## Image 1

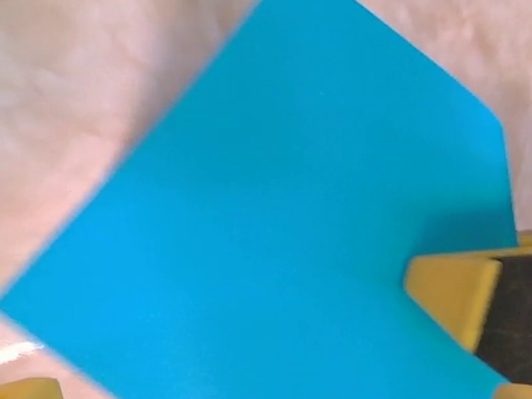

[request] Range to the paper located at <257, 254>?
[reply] I'd say 0.193 meters.
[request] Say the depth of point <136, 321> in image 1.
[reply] Point <136, 321> in image 1 sits about 0.184 meters away.
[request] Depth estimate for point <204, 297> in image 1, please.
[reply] Close to 0.189 meters.
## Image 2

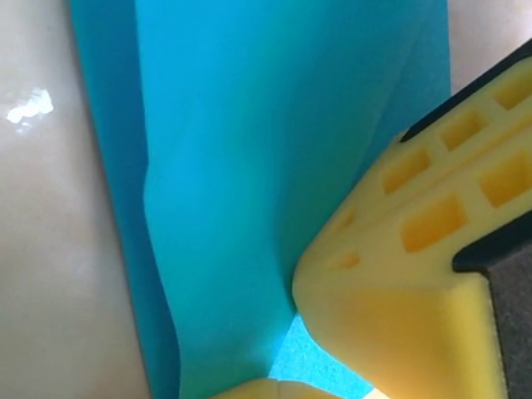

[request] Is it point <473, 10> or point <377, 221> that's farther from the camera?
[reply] Point <473, 10>, it's more distant.
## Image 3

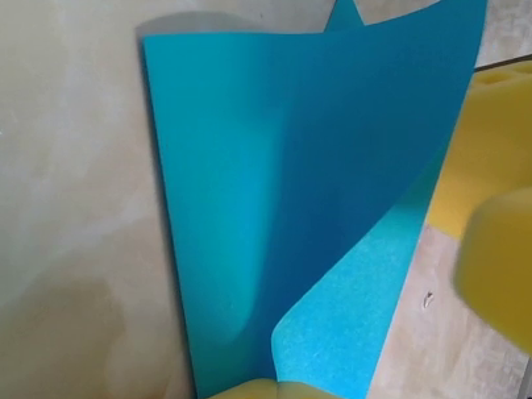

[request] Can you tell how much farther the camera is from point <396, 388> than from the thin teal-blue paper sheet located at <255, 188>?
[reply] Around 0.084 meters deeper.
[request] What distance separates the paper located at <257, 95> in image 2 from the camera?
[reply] About 0.085 meters.
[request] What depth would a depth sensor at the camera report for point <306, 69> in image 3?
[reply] Depth: 0.094 meters.
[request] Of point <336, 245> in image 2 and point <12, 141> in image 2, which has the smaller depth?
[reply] The closer one is point <12, 141> in image 2.
